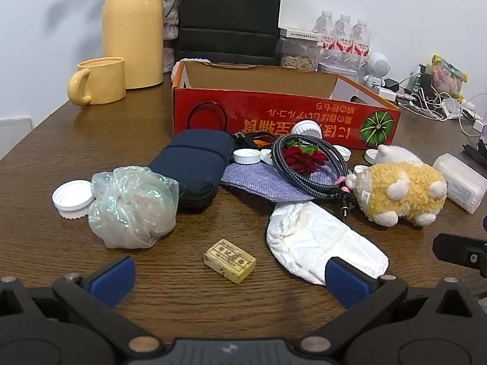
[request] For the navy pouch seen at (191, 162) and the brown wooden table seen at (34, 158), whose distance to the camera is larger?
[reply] brown wooden table
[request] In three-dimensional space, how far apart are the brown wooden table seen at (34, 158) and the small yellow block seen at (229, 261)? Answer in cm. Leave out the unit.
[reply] 29.4
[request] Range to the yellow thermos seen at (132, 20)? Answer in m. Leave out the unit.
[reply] 0.494
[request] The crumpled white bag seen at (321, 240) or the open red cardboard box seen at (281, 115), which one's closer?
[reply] crumpled white bag
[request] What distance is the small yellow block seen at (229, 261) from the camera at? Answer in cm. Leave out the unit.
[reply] 19.5
